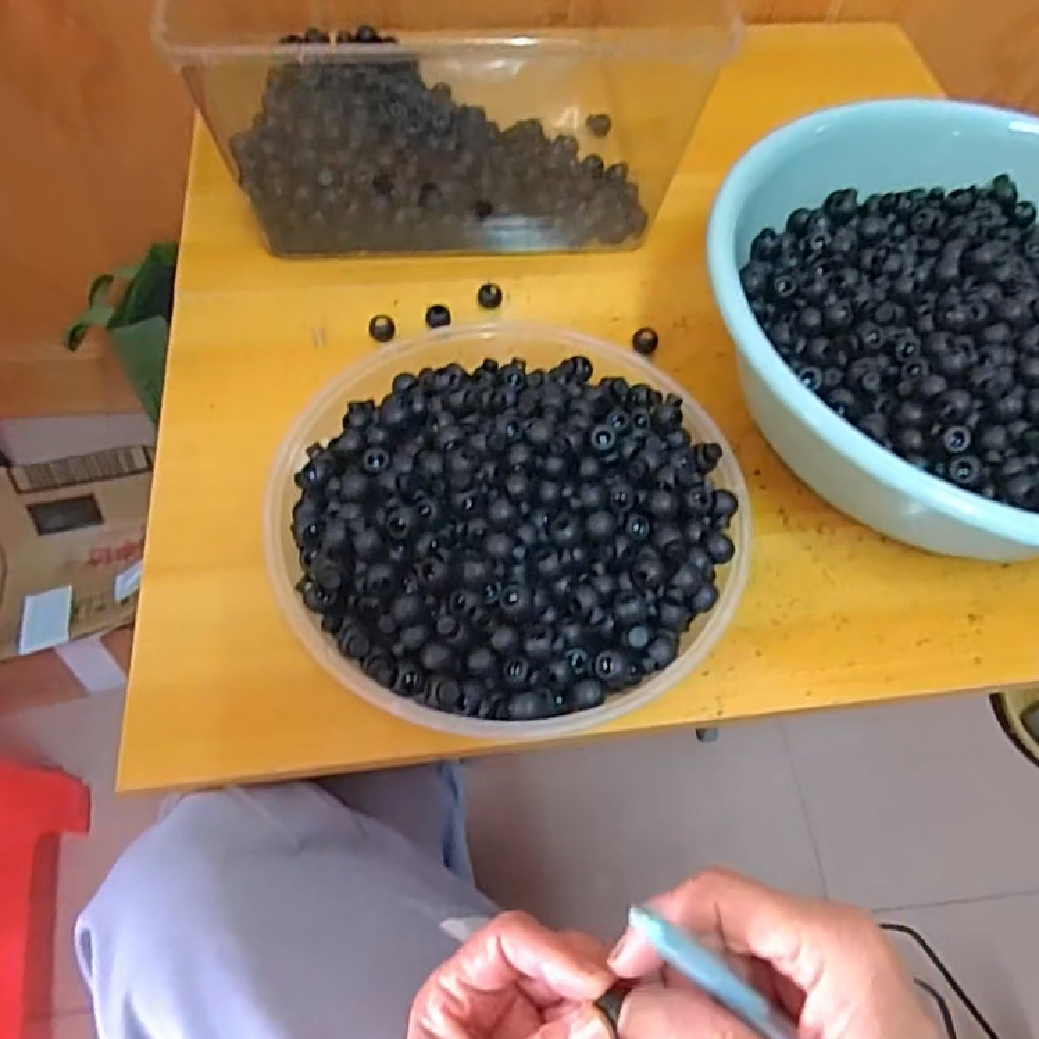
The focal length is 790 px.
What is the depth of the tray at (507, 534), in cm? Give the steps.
Edges: (266, 530), (752, 534)
Physical size ~ 24.2 cm
Size in pixels = sqrt((752 - 266)**2 + (534 - 530)**2) = 486 px
Depth = focal length * physical size / size in pixels = 790 * 24.2 / 486 = 39.3 cm
